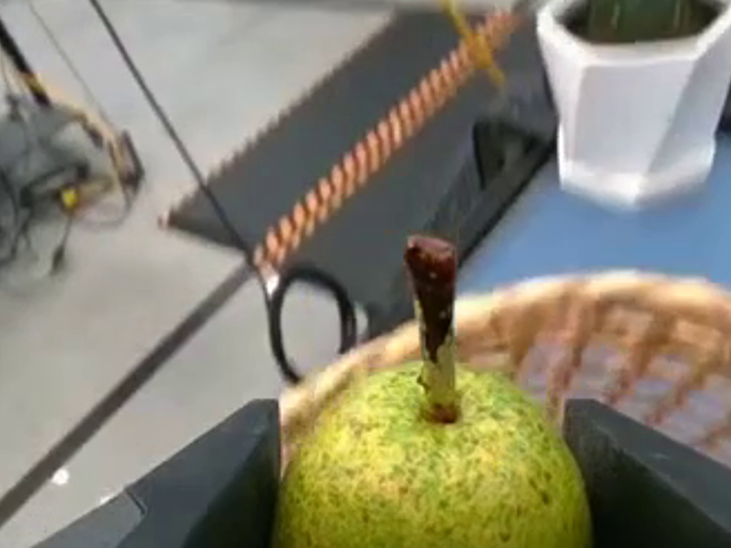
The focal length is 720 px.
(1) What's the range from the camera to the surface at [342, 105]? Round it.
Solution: 2.6m
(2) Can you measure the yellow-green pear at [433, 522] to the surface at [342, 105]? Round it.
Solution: 2.6m
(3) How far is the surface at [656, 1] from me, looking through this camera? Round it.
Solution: 0.5m
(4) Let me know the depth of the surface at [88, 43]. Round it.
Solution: 3.7m
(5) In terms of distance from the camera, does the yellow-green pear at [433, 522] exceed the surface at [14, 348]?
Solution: no
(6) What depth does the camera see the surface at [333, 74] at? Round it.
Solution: 2.8m
